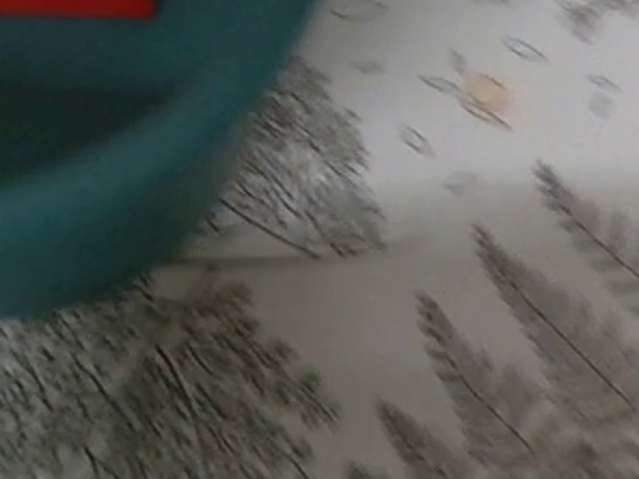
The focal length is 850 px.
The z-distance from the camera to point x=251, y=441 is 14.1 centimeters.
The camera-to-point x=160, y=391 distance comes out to 14.3 centimeters.
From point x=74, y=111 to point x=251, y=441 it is 6.8 centimeters.
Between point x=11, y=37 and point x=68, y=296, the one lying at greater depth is point x=11, y=37.
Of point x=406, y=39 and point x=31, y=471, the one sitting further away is point x=406, y=39.
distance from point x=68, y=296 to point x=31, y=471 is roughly 2.8 centimeters
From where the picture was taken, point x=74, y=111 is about 15.6 centimeters away.
